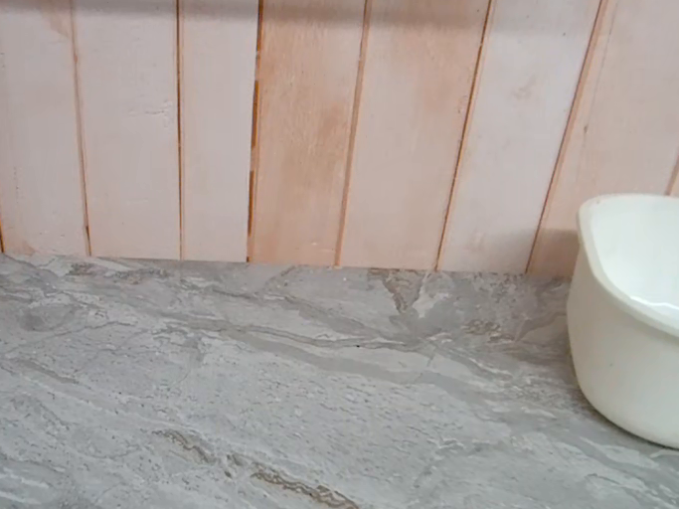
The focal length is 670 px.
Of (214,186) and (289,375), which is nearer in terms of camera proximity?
(289,375)

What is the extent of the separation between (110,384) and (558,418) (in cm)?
23.0

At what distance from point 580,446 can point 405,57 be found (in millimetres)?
244

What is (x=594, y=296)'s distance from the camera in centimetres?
35.0

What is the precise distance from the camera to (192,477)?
0.283 metres

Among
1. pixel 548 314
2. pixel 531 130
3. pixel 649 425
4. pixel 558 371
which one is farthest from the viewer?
pixel 531 130

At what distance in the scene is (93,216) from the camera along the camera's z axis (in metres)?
0.469

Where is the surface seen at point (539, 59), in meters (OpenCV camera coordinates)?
(0.116, -0.109, 0.468)

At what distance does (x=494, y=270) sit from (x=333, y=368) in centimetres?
19.0

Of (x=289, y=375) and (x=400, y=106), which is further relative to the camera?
(x=400, y=106)

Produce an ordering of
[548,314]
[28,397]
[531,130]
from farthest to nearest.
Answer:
1. [531,130]
2. [548,314]
3. [28,397]

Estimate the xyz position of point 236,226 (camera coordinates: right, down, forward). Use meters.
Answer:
(-0.077, -0.018, 0.483)

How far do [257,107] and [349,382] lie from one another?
191 millimetres

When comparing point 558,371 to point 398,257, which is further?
point 398,257

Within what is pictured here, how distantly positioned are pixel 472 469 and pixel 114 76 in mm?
315

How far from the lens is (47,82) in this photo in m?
0.432

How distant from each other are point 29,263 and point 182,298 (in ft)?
0.391

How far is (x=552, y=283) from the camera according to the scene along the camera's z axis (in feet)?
1.595

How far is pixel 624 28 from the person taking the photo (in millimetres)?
468

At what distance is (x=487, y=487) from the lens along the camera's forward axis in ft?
1.008

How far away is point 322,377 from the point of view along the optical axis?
363mm

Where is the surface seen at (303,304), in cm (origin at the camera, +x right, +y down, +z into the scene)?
(-2.5, 3.2, 42.9)

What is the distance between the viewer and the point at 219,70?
0.445 m
